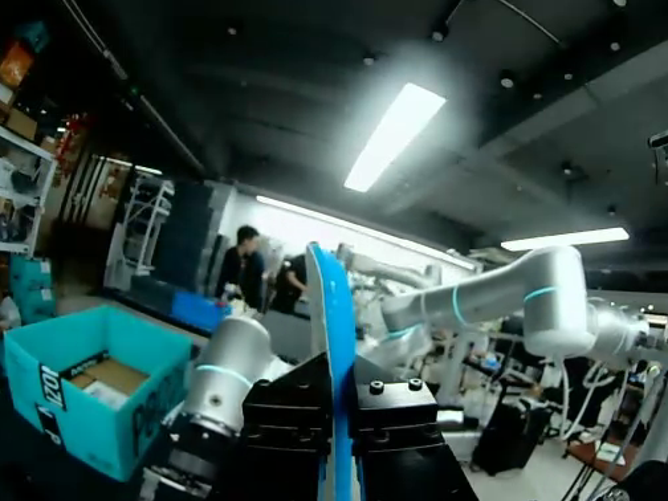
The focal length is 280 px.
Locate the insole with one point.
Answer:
(335, 370)

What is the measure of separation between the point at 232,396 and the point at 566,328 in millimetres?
502

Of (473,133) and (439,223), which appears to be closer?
(473,133)

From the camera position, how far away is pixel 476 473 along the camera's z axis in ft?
4.430

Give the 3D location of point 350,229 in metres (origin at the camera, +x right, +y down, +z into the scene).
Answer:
(0.282, -0.349, 4.761)

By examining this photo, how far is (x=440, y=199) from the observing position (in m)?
3.978

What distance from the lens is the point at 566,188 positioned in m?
2.519

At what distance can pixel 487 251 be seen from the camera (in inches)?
175.26

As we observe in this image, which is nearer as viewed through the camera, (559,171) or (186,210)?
(186,210)

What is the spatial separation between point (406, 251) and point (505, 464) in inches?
148.25

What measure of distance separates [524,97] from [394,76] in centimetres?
109.7

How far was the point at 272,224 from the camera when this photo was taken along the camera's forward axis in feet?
15.491

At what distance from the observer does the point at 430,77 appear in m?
1.879

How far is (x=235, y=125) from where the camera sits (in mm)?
3557

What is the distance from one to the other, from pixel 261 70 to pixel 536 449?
459.5 centimetres

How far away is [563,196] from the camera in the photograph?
2.512 metres

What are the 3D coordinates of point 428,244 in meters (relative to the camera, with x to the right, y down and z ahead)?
(1.627, -0.107, 4.630)

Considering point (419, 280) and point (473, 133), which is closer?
point (419, 280)
